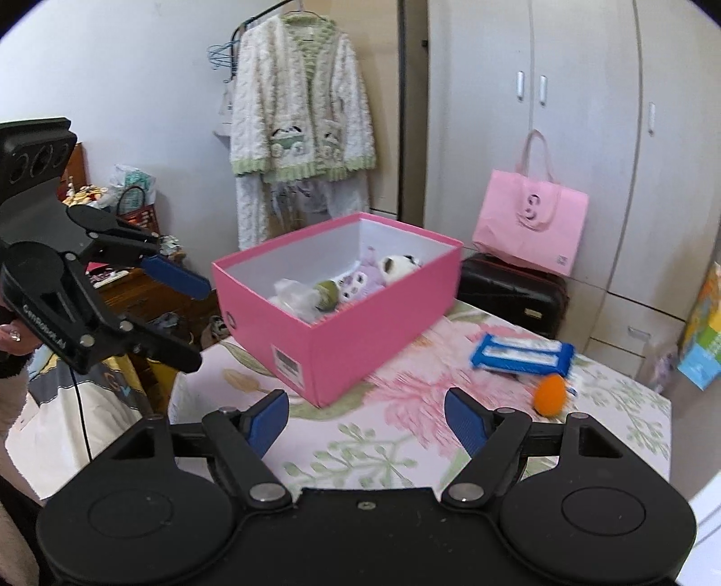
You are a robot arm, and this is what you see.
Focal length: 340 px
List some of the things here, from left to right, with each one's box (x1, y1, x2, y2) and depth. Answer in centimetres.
- clear plastic bag: [108, 165, 156, 215]; 103.1 cm
- pink box: [213, 213, 462, 407]; 31.5 cm
- white fluffy cardigan: [230, 13, 376, 242]; 96.3 cm
- clear plastic bag: [269, 279, 321, 324]; 44.2 cm
- green plush toy: [314, 280, 339, 312]; 47.7 cm
- purple plush toy: [339, 247, 385, 303]; 46.4 cm
- panda plush toy: [378, 255, 421, 286]; 47.9 cm
- black suitcase: [457, 253, 569, 339]; 85.5 cm
- blue snack package: [470, 334, 575, 377]; 35.9 cm
- pink tote bag: [473, 130, 588, 276]; 87.5 cm
- orange toy: [534, 374, 566, 417]; 31.8 cm

